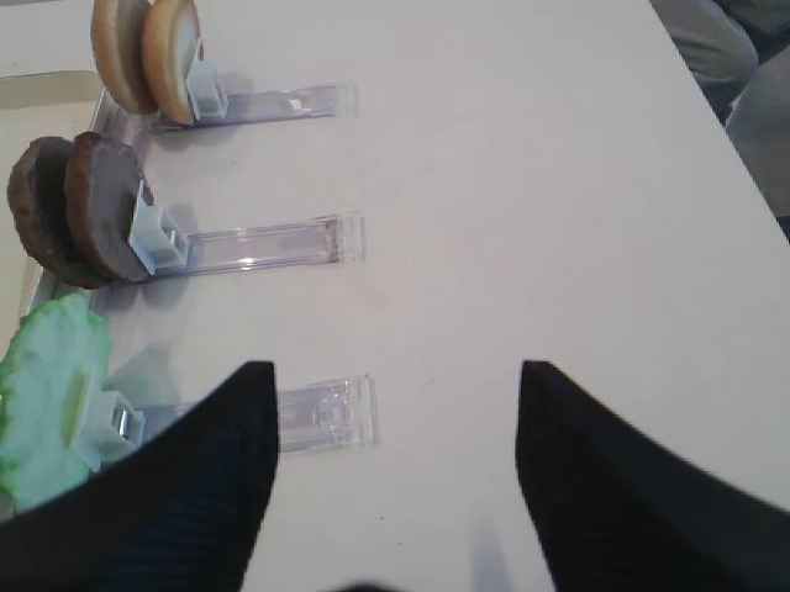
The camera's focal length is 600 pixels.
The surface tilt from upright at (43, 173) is 22 deg.
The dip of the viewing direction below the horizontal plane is 56 deg.
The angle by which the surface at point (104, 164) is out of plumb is 1 deg.
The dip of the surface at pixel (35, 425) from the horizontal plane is 83 deg.
